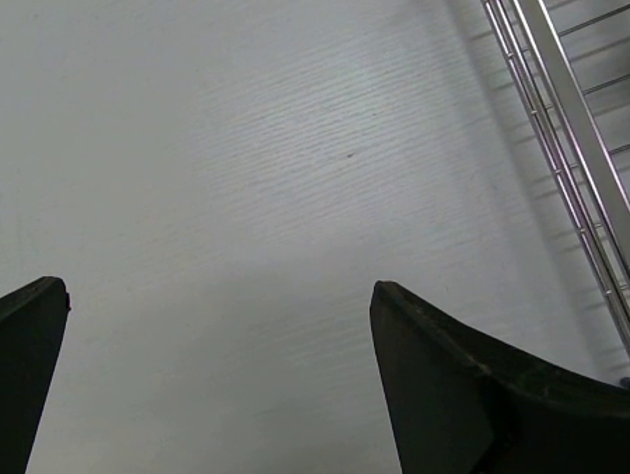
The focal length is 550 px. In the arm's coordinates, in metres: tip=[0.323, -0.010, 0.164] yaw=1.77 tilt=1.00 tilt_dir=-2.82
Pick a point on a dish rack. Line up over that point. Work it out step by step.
Dish rack: at (583, 44)
Spot straight below the gripper: (279, 292)
Error right in the image ≈ 0.157 m
Error up in the image ≈ 0.126 m
Image right, in the arm's axes = (cos(yaw), sin(yaw)) = (cos(1.77), sin(1.77)) = (-0.198, 0.980)
Image up, in the arm's axes = (-sin(yaw), cos(yaw)) = (-0.980, -0.198)
Move = error right · image right + error up · image up = 0.157 · (-0.198, 0.980) + 0.126 · (-0.980, -0.198) = (-0.155, 0.129) m
Goal = tip + move = (0.323, -0.010) + (-0.155, 0.129) = (0.168, 0.119) m
Length of the move = √((-0.155)² + 0.129²) = 0.202 m
Lined up to begin with (within 0.02 m)? 0.202 ≥ 0.02, so no
